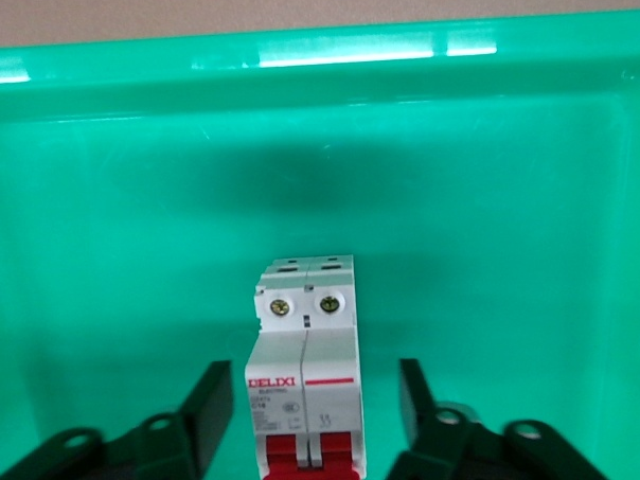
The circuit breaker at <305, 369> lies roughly 4.0 cm from the fingertips.
